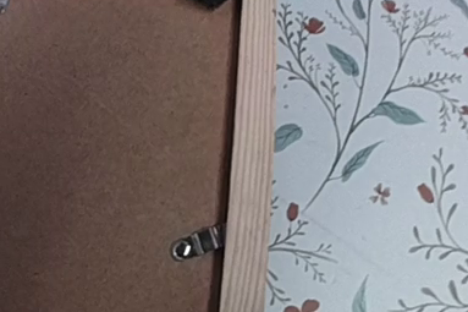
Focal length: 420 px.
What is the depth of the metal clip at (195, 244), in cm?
15.0
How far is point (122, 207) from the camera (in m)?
0.153
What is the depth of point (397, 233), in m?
0.179
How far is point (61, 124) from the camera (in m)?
0.160
